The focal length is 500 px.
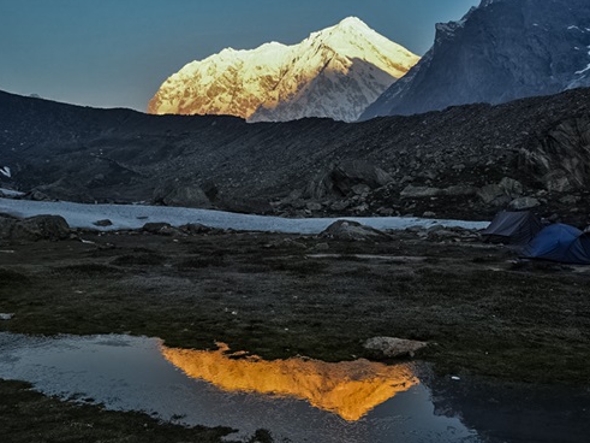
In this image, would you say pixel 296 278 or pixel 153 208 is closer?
pixel 296 278

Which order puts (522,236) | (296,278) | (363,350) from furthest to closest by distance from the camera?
(522,236) → (296,278) → (363,350)

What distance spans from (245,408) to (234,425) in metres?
0.64

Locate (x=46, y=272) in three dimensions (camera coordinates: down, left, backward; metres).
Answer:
(2.14, 10.39, -21.44)

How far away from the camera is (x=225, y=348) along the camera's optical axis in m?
11.5

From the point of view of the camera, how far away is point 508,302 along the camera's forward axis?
16.0 meters

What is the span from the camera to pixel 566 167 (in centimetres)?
4561

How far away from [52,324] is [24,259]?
13.9m

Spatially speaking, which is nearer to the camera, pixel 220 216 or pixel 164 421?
pixel 164 421

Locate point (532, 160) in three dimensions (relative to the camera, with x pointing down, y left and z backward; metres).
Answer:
(-5.97, -23.41, -48.66)

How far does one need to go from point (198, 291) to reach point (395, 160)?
171 ft

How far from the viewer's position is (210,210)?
5492 centimetres

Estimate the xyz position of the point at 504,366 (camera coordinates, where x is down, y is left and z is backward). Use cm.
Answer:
(296, -427, -1008)

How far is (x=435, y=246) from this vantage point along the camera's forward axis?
33234mm

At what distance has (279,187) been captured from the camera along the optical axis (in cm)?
7733

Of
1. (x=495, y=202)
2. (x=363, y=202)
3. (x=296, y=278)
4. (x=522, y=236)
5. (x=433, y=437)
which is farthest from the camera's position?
(x=363, y=202)

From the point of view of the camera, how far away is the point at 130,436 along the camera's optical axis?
7142 millimetres

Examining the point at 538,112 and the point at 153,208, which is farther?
the point at 538,112

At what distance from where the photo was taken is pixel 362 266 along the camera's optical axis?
80.3ft

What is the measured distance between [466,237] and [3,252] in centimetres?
2947

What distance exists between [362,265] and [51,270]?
1415cm

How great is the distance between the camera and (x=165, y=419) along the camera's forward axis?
25.7ft

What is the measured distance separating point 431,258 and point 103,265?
55.2 feet
